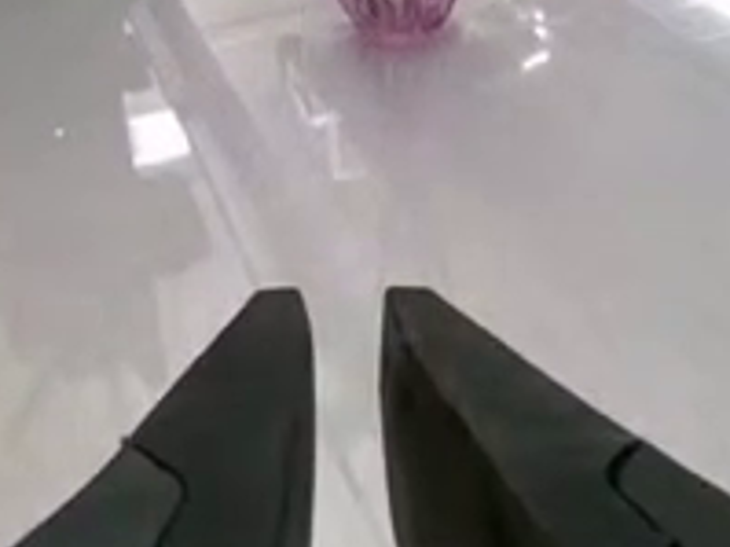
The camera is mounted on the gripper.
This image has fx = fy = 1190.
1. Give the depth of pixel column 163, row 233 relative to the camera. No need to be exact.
Approximately 41 cm
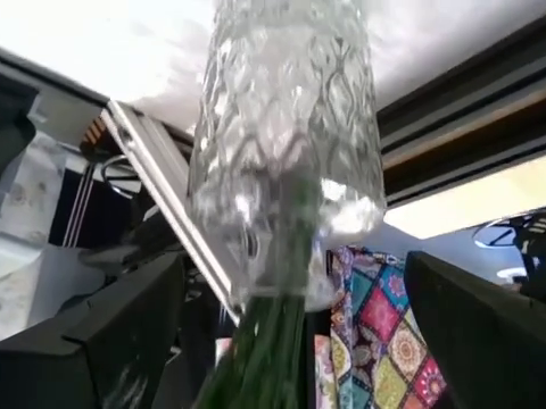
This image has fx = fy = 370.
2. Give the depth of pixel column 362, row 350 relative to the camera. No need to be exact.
Approximately 240 cm
